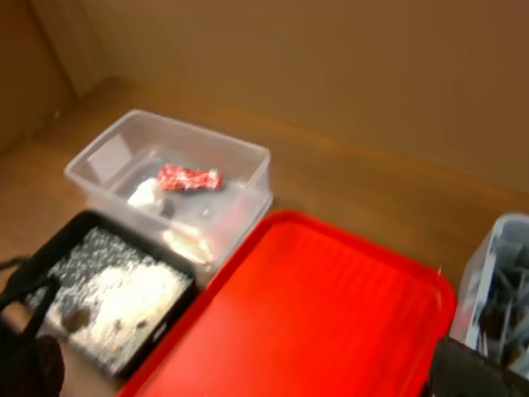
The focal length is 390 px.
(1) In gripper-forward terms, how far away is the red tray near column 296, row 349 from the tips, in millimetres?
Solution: 306
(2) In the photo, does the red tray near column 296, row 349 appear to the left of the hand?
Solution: nope
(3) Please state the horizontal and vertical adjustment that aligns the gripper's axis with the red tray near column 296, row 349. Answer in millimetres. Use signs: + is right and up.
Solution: [62, -293]
